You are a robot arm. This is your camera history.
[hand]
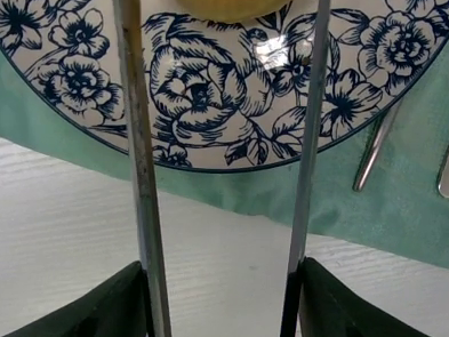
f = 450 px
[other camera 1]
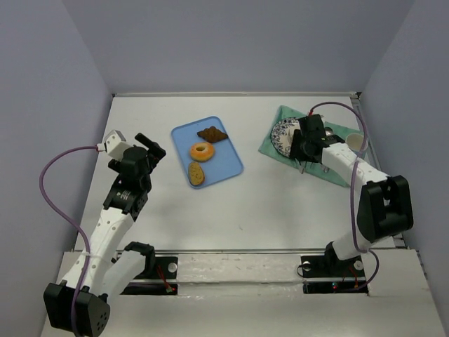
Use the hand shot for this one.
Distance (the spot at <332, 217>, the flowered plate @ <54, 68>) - 14.6 centimeters
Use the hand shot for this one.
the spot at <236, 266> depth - 23.1 centimeters
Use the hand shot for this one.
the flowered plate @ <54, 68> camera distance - 20.4 centimeters
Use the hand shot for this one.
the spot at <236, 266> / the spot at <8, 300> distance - 12.5 centimeters
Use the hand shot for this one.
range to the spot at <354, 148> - 21.5 centimeters
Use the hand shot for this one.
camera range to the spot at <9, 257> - 23.7 centimeters
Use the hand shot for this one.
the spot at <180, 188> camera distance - 22.4 centimeters
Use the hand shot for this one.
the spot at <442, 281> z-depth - 22.5 centimeters
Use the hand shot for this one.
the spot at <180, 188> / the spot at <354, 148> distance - 8.7 centimeters
